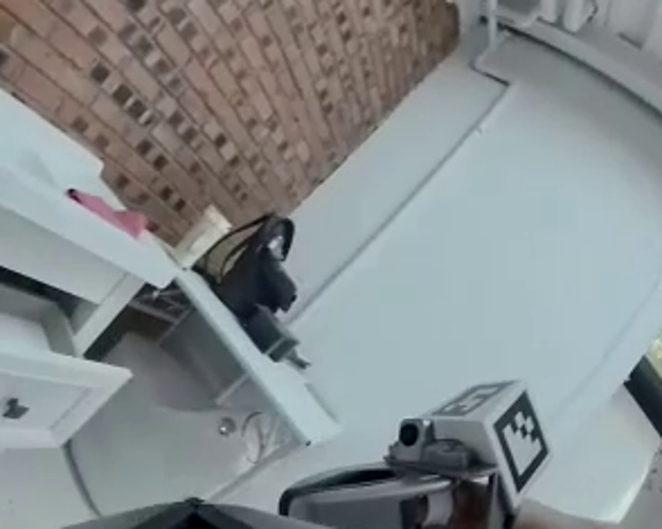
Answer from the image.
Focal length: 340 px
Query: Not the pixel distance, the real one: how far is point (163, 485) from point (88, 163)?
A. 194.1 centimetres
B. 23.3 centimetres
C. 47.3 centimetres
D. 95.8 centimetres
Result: D. 95.8 centimetres
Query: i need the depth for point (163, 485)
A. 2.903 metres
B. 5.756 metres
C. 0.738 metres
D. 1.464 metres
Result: C. 0.738 metres
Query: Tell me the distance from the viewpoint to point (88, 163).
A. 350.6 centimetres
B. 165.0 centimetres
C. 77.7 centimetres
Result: C. 77.7 centimetres
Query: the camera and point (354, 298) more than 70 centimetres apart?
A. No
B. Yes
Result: B. Yes
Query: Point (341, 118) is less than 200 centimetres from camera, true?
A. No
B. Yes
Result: B. Yes
